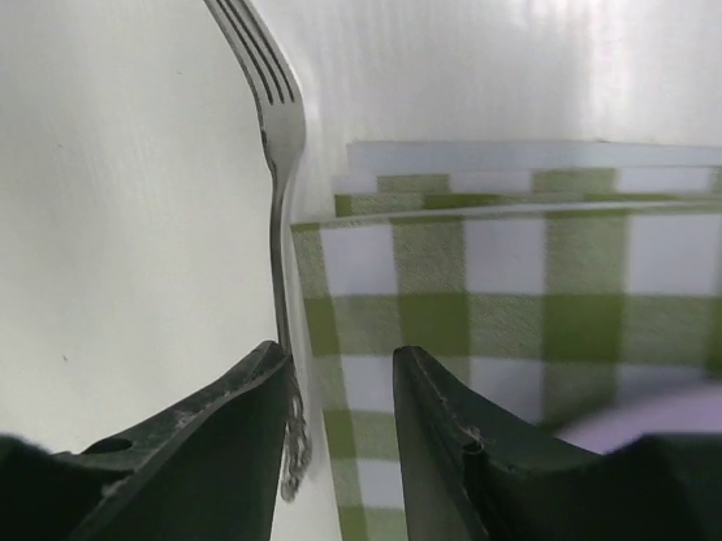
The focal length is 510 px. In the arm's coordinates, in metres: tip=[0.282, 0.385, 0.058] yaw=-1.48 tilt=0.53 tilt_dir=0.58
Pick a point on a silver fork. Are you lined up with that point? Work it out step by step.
Silver fork: at (271, 81)
Going straight down, the gripper lands at: (368, 301)
Gap right in the image ≈ -0.035 m
Gap up in the image ≈ 0.072 m
Image right, in the arm's axes = (cos(yaw), sin(yaw)) = (cos(-1.48), sin(-1.48)) = (0.091, -0.996)
Image up, in the arm's axes = (-sin(yaw), cos(yaw)) = (0.996, 0.091)
Move = gap right × image right + gap up × image up = -0.035 × (0.091, -0.996) + 0.072 × (0.996, 0.091) = (0.069, 0.041) m
Target = tip + move = (0.282, 0.385) + (0.069, 0.041) = (0.351, 0.426) m
Distance to move = √(0.069² + 0.041²) = 0.080 m
Lined up (within 0.02 m)? 0.080 ≥ 0.02, so no
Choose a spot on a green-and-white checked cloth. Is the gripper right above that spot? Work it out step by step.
Green-and-white checked cloth: at (566, 311)
Going straight down, the gripper lands at: (368, 301)
Gap right in the image ≈ 0.066 m
Gap up in the image ≈ 0.004 m
Image right, in the arm's axes = (cos(yaw), sin(yaw)) = (cos(-1.48), sin(-1.48)) = (0.091, -0.996)
Image up, in the arm's axes = (-sin(yaw), cos(yaw)) = (0.996, 0.091)
Move = gap right × image right + gap up × image up = 0.066 × (0.091, -0.996) + 0.004 × (0.996, 0.091) = (0.010, -0.065) m
Target = tip + move = (0.282, 0.385) + (0.010, -0.065) = (0.292, 0.320) m
Distance to move = √(0.010² + (-0.065)²) = 0.066 m
Lined up (within 0.02 m)? 0.066 ≥ 0.02, so no
